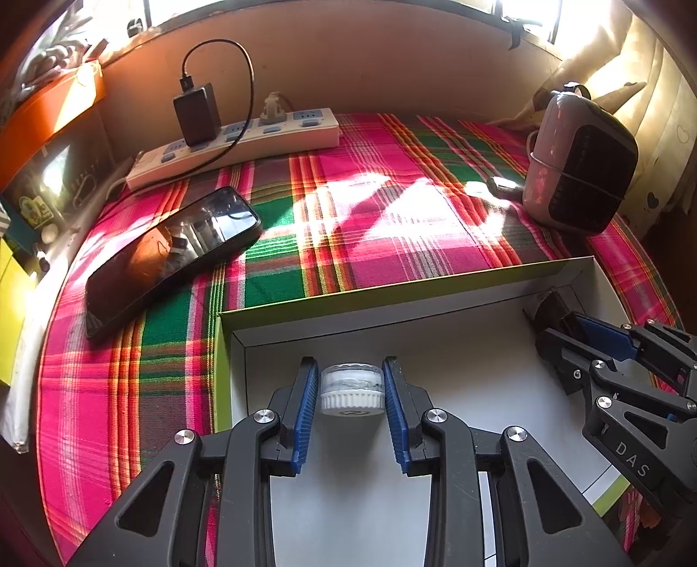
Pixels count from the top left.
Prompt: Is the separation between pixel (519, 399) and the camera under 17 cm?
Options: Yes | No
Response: Yes

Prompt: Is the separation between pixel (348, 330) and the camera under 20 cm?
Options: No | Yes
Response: Yes

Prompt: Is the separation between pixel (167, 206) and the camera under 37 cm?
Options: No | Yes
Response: Yes

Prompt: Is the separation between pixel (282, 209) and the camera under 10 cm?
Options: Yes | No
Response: No

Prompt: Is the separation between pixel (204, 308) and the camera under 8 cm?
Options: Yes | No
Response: No

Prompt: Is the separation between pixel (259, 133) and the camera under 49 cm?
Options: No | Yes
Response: Yes

